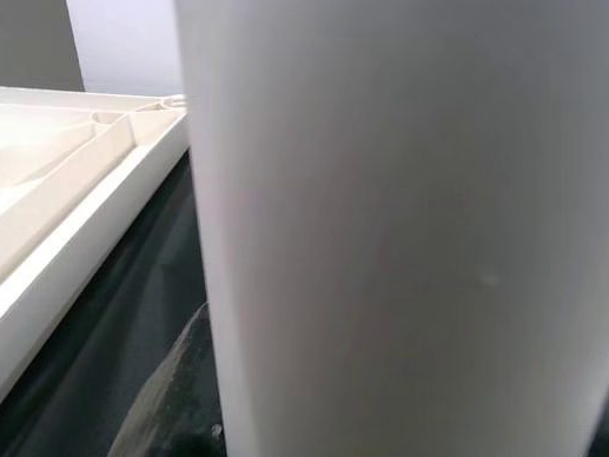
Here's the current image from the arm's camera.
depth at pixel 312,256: 2.0 in
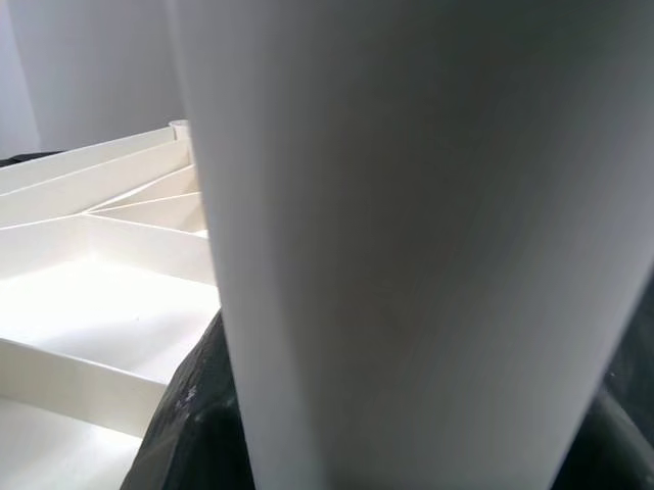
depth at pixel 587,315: 2.1 in
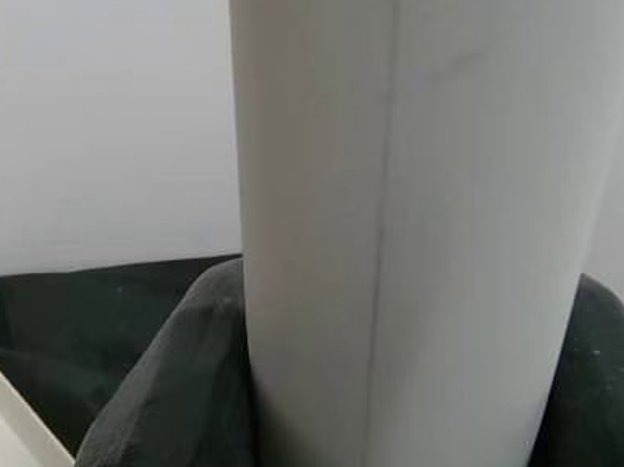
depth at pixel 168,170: 20.7 in
